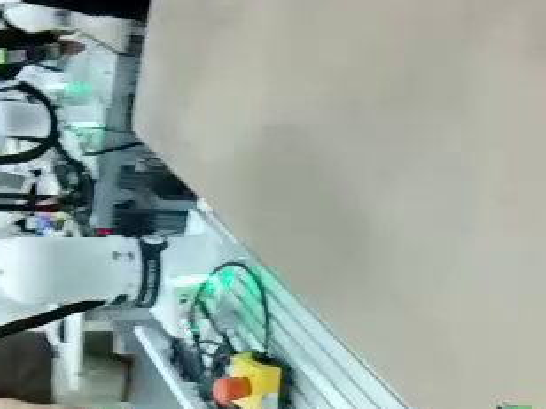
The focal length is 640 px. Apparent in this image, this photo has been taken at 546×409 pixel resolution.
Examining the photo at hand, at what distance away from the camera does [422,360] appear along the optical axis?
0.47 m

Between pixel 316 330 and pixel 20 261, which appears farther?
pixel 20 261

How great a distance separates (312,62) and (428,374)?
1.089ft

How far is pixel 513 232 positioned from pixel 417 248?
97 mm

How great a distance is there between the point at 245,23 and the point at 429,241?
0.43 m

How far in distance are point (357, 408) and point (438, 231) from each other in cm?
37.3

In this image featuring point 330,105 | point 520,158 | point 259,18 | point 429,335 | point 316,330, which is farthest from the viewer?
point 316,330

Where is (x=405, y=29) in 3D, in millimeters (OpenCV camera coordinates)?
(108, -146, 509)

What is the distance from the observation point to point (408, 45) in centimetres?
50.5

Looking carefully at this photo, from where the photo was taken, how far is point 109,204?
2.16 m

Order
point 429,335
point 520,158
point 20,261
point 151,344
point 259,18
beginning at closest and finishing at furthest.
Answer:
point 520,158, point 429,335, point 259,18, point 20,261, point 151,344

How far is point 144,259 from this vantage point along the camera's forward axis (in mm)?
1069

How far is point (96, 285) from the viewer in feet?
3.36

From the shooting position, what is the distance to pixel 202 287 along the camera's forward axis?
1098 mm

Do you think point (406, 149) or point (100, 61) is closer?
point (406, 149)

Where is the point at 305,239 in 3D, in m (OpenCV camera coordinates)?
(0.032, 0.035, 0.627)

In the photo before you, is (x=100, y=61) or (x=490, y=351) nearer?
(x=490, y=351)

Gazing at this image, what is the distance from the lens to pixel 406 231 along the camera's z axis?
49.6 centimetres

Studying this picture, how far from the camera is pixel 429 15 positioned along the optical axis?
0.48m

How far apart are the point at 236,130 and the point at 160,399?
2.263 feet

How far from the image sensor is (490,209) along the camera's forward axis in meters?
0.42

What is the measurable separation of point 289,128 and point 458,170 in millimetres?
254

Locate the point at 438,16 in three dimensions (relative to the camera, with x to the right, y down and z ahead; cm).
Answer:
(12.7, -14.7, 47.2)
